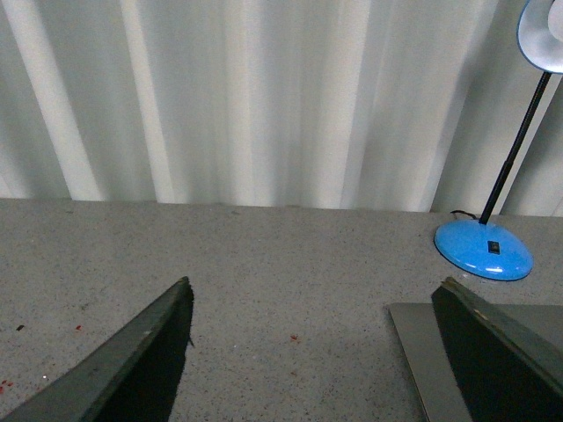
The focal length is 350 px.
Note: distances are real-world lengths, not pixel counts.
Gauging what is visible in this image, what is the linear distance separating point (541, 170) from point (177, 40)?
2.092 ft

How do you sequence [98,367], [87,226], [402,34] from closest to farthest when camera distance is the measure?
[98,367]
[402,34]
[87,226]

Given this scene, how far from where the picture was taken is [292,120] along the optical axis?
568 mm

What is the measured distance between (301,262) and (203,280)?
0.14 meters

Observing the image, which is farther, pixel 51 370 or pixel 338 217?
pixel 338 217

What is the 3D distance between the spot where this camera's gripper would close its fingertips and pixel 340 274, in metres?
0.40

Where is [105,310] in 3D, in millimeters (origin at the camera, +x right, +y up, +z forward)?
(-206, -111, 408)

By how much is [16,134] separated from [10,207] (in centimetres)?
12.3

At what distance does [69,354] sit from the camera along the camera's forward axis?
1.168 ft

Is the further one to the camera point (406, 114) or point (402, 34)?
point (406, 114)

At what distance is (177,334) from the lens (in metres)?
0.09

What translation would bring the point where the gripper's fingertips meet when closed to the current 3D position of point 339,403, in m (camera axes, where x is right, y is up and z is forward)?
(0.046, -0.155, 0.226)

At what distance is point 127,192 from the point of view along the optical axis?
646mm

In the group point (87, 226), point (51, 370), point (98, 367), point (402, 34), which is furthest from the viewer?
point (87, 226)

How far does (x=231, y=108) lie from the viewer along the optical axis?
0.55m

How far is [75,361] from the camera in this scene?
0.35 metres

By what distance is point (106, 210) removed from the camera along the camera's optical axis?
599 mm

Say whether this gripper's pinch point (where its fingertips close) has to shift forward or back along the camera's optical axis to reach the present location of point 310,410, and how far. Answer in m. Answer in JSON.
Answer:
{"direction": "forward", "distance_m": 0.219}

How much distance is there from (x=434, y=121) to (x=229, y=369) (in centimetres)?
47.2

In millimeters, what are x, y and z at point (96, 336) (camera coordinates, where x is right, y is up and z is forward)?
(-201, -130, 377)

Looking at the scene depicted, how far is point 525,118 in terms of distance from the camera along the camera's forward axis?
0.48m

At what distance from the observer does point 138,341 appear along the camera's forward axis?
7.1 centimetres

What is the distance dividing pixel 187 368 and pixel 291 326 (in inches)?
4.77

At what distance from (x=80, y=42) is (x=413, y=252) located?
58.4 centimetres

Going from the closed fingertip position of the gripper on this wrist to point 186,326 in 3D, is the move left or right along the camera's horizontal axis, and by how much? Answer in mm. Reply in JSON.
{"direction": "left", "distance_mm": 34}

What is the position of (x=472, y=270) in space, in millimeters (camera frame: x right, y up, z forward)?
(276, -78, 502)

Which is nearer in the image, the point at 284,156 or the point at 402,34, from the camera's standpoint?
the point at 402,34
